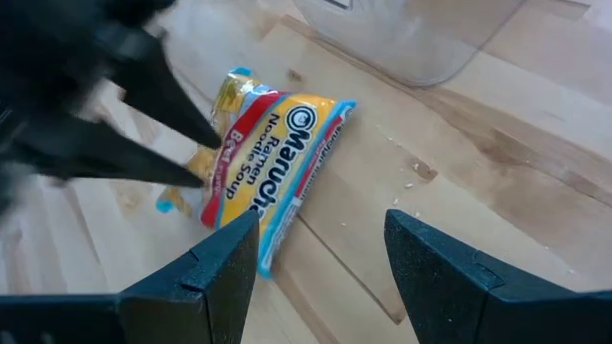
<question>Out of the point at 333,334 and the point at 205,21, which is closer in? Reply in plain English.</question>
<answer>Of the point at 333,334 and the point at 205,21, the one in front from the camera's view is the point at 333,334.</answer>
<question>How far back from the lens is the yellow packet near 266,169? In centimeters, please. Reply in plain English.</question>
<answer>The yellow packet near 266,169 has a depth from the camera of 22.7 centimetres.</answer>
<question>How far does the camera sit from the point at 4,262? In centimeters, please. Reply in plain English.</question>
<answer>The point at 4,262 appears at a camera distance of 37.7 centimetres.</answer>
